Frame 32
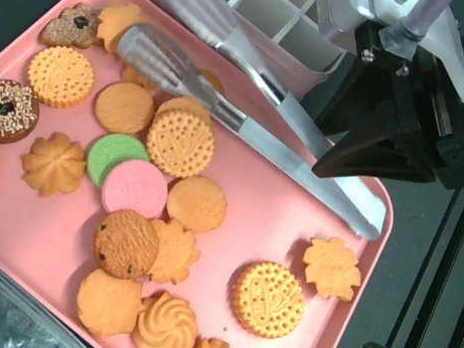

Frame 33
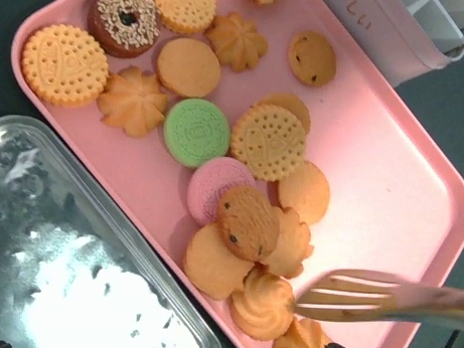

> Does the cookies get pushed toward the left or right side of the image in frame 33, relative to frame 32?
right
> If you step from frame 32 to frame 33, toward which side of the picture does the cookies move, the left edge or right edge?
right edge
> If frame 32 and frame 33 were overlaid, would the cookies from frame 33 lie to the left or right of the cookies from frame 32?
right
